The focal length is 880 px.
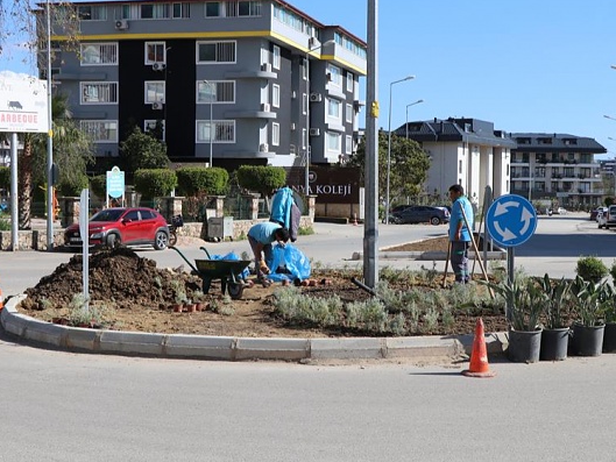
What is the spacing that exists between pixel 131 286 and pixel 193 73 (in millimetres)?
55947

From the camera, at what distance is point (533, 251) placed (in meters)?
29.1

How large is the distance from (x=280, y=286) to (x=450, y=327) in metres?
4.42

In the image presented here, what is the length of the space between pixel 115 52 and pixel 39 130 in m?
39.7

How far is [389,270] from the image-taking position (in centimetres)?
1514

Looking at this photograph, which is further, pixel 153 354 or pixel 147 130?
pixel 147 130

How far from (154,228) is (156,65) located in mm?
38675

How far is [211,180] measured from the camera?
44.4 meters

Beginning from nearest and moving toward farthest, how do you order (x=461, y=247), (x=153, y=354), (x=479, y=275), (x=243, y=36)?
(x=153, y=354) → (x=461, y=247) → (x=479, y=275) → (x=243, y=36)

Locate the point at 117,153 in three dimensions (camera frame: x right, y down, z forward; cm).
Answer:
(-1470, -601, 6809)

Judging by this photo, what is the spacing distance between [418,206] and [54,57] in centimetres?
4324

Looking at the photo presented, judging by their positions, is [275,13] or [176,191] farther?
[275,13]

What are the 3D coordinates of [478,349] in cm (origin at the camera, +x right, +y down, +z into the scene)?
(168, 117, 867)

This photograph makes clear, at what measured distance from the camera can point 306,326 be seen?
35.2ft

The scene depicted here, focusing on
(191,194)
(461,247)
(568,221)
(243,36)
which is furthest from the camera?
(568,221)

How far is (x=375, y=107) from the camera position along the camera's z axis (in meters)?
12.8

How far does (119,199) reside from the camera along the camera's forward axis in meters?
46.5

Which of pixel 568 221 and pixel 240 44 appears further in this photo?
pixel 568 221

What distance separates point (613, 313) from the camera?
390 inches

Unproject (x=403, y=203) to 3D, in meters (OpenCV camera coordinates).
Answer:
(8.66, -2.53, 79.56)

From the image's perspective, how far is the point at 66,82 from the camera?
69049mm

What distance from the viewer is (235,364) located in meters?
9.34

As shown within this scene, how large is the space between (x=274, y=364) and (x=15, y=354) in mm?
3090
